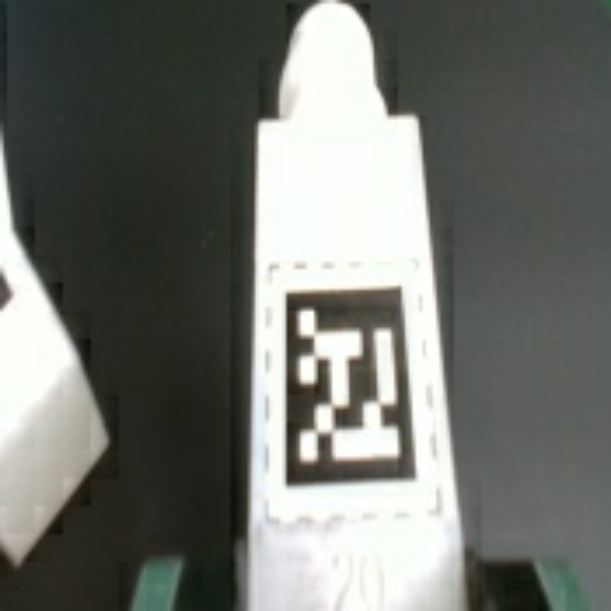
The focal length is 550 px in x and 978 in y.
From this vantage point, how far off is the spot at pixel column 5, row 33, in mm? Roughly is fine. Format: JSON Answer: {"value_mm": 220}
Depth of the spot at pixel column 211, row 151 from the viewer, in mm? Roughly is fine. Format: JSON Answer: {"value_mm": 205}
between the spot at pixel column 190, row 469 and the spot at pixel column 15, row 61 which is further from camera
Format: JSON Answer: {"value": "spot at pixel column 15, row 61"}
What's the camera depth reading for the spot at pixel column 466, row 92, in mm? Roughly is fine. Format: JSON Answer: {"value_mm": 220}
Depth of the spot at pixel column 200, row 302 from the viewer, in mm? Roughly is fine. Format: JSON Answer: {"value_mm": 184}
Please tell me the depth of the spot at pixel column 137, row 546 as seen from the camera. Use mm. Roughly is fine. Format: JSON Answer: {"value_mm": 158}
